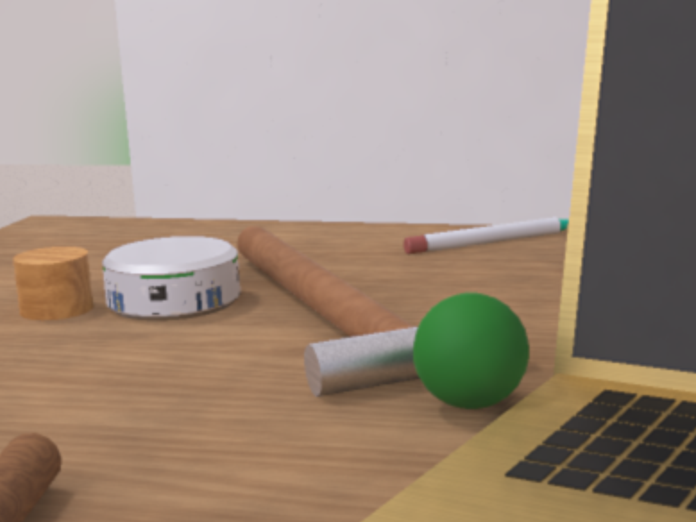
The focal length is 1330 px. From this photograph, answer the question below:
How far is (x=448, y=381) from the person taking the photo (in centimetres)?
62.2

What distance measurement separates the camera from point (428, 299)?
840 millimetres

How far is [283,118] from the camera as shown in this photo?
1297 mm

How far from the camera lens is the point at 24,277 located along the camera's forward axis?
0.836 metres

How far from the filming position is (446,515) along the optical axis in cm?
50.3

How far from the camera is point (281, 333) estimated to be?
2.577 feet

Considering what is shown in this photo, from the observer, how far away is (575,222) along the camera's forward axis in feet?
2.143

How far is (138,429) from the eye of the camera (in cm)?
64.4

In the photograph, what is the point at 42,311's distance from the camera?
0.837m

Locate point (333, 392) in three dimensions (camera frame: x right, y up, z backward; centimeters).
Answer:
(-0.7, -6.7, -67.2)
